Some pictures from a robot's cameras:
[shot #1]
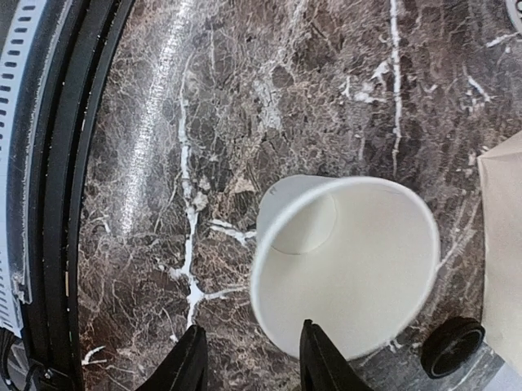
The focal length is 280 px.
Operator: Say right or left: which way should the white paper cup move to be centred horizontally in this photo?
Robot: Left.
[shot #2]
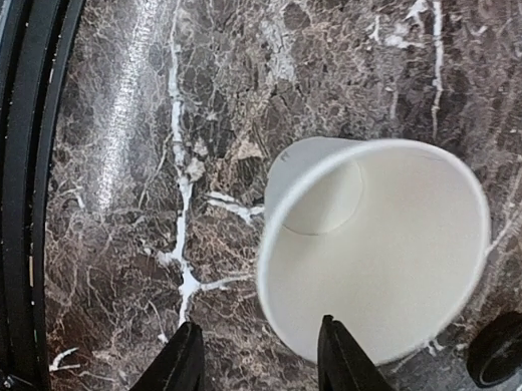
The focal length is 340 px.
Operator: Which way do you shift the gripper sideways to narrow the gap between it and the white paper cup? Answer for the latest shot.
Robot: Right.
